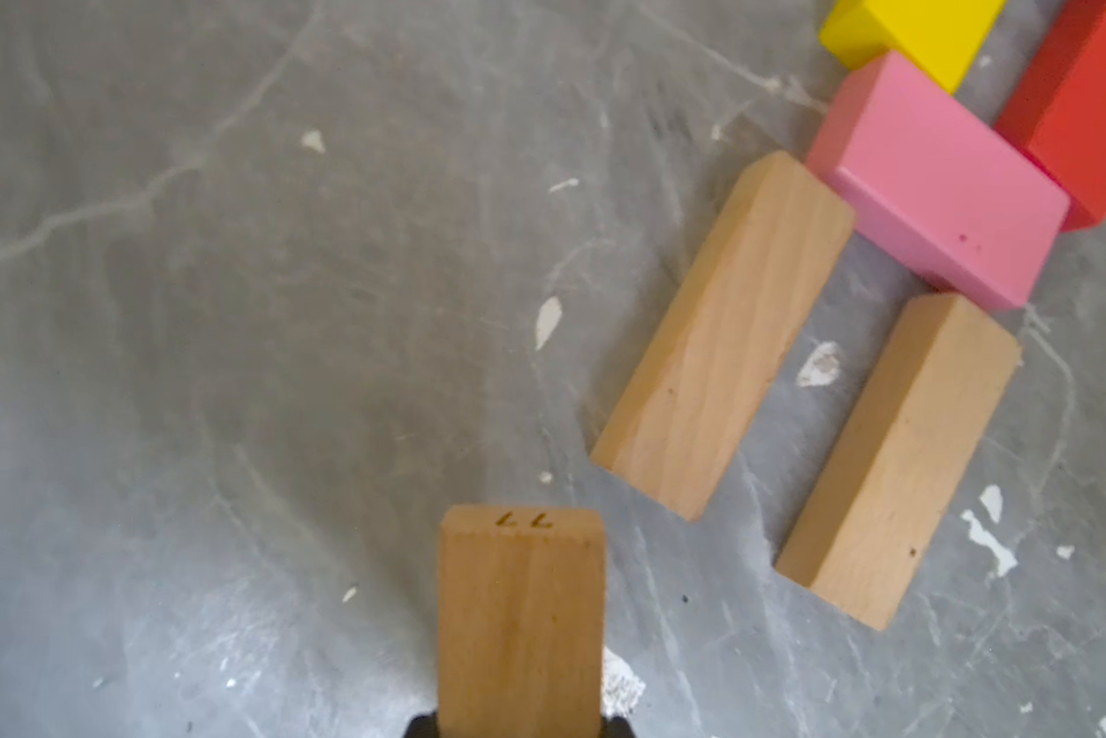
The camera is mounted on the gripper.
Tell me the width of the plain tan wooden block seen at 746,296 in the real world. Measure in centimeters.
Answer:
~2.7 cm
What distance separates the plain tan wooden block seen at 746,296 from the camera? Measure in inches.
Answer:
~5.0 in
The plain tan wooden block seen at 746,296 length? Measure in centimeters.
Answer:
~7.4 cm
